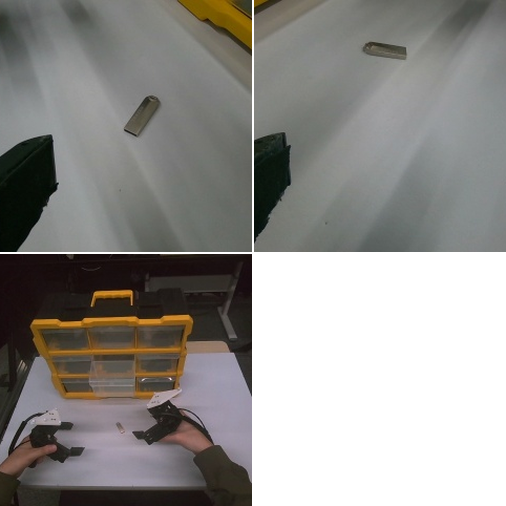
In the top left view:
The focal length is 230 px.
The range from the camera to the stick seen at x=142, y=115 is 18 cm.
